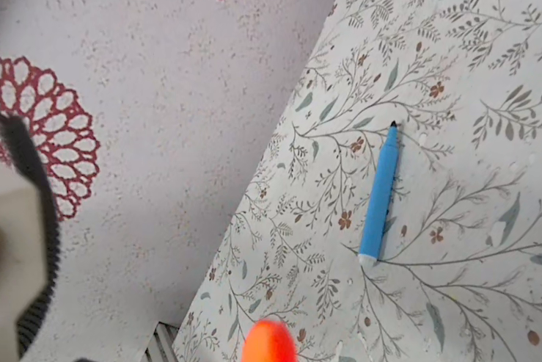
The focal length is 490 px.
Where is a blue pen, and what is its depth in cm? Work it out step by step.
Pixel: (375, 223)
Edge pixels: (367, 263), (393, 121)
Apparent size = √((393 - 367)² + (263 - 121)²) = 144 px
Real size ≈ 12.1 cm
Distance from the camera = focal length × real size / apparent size = 490 × 12.1 / 144 = 41.2 cm
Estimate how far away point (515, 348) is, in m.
0.27
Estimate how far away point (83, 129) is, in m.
0.63
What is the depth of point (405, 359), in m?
0.33
